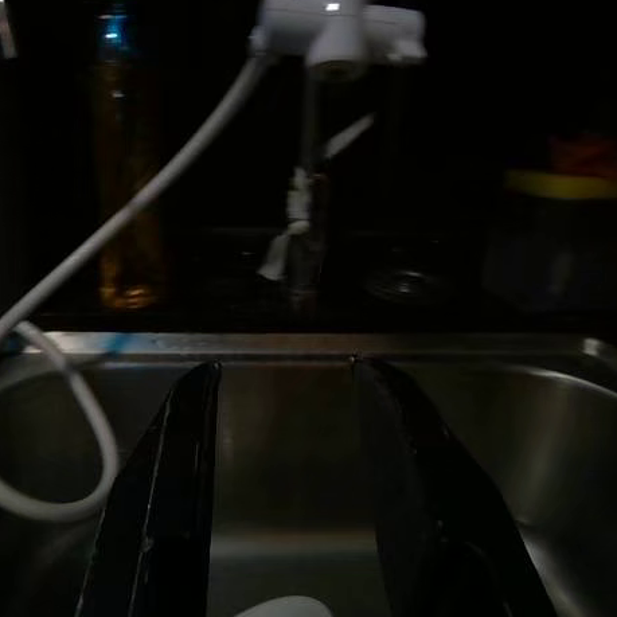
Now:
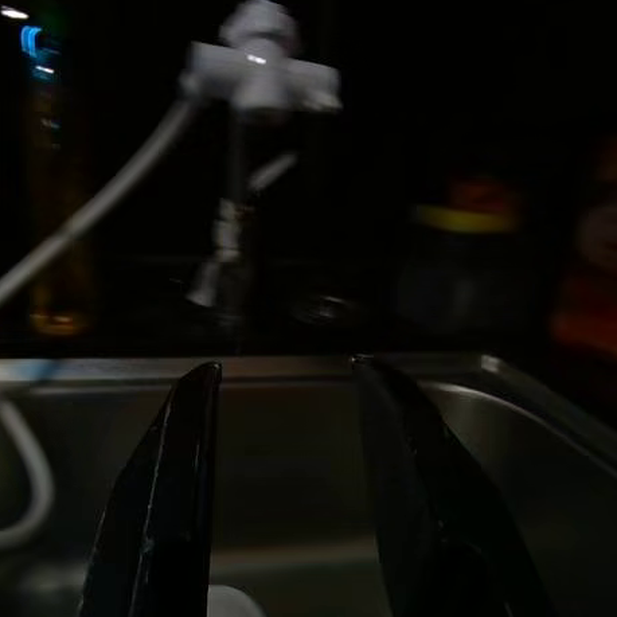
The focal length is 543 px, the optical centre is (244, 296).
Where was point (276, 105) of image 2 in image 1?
[352, 57]
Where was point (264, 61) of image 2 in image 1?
[339, 7]
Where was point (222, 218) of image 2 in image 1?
[294, 187]
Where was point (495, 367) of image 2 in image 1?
[597, 351]
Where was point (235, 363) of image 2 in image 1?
[306, 340]
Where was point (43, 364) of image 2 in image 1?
[112, 338]
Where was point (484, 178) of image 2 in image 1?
[591, 137]
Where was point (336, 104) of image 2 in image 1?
[420, 53]
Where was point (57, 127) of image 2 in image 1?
[121, 95]
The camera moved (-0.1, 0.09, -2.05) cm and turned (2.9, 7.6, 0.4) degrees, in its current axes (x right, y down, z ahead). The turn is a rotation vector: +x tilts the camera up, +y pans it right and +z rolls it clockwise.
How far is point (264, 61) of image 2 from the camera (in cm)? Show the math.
Match in image 1: (339, 7)
Lens distortion: small
Without the rotation = (339, 7) rotated by (-2.9, -7.6, -0.4) degrees = (263, 45)
Shift in y = 45 − 61 = -16 px
Pixels from centre = 45 − 296 = -251 px
Depth = (focal length × move down − pixels from centre × move ahead) / shift = (543 × 0.09 − (-251) × (-2.05)) / (-16) = (48.87 − 514.55) / (-16) = -465.68 / (-16) = 29.1 cm
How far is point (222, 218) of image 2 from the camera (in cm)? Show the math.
Match in image 1: (294, 187)
Lens distortion: small
Without the rotation = (294, 187) rotated by (-2.9, -7.6, -0.4) degrees = (221, 216)
Shift in y = 216 − 218 = -2 px, too small to triangulate
Depth ≈ 48.1 cm
